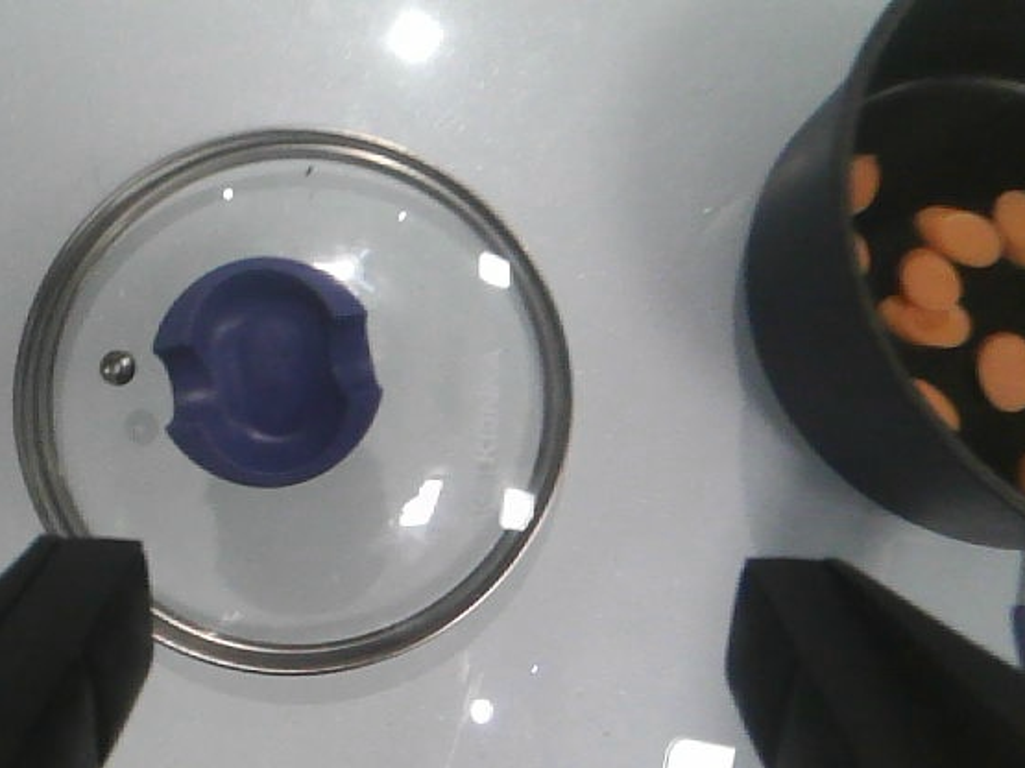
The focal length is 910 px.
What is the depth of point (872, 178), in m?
0.296
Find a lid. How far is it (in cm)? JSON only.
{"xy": [294, 377], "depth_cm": 24.0}
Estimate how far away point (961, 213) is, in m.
0.293
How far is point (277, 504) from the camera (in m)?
0.286
